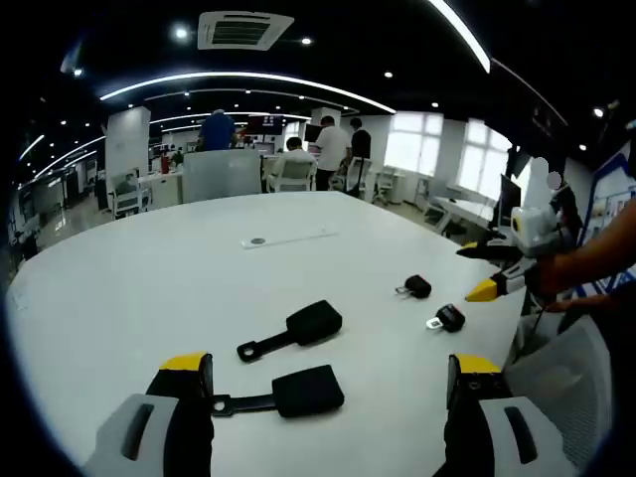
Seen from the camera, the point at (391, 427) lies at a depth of 15.2 centimeters.
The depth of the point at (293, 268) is 38.5 centimeters.
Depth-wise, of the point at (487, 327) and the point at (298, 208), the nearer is the point at (487, 327).
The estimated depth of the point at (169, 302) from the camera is 29.0 centimeters.
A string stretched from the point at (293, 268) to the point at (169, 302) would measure 24.6 centimeters.
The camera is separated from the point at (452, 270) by 37.5 centimeters.
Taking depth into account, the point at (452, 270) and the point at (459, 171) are 392.9 centimeters apart.
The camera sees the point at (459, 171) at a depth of 318.0 centimeters.
